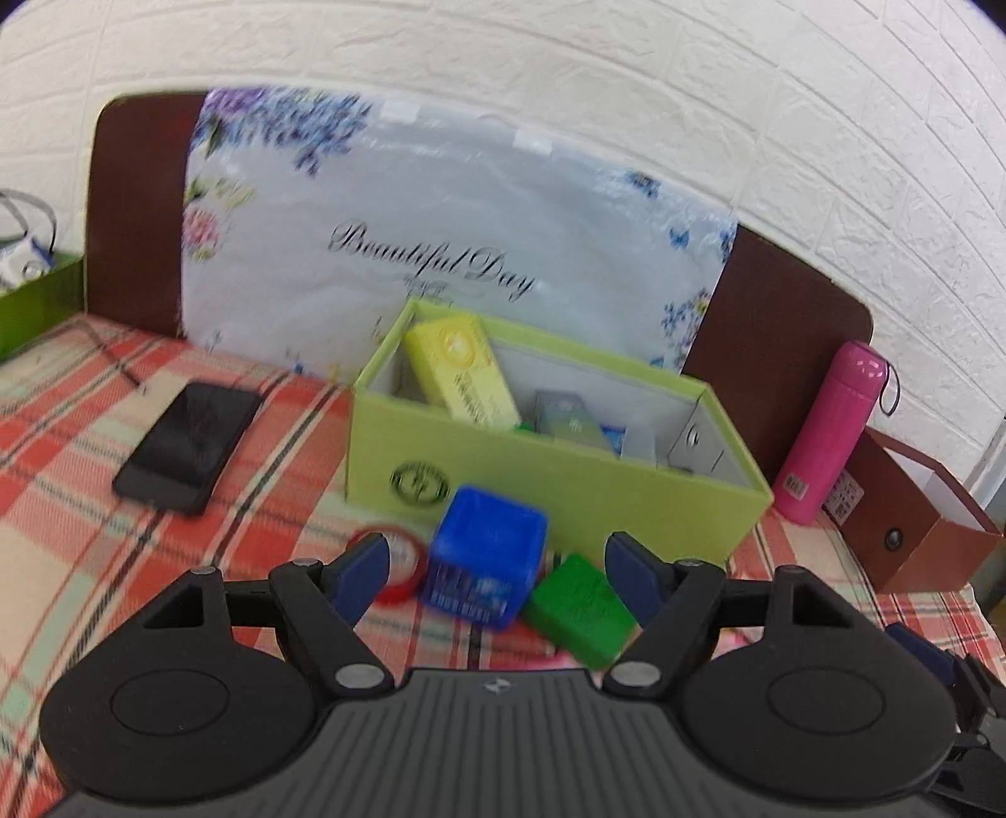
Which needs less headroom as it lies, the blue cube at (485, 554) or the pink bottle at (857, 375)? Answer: the blue cube
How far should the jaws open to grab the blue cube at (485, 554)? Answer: 2.1in
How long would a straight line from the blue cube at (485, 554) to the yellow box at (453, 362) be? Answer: 6.4in
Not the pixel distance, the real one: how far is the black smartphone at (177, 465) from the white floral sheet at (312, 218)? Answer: 8.8in
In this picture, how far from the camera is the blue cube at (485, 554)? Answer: 8.8in
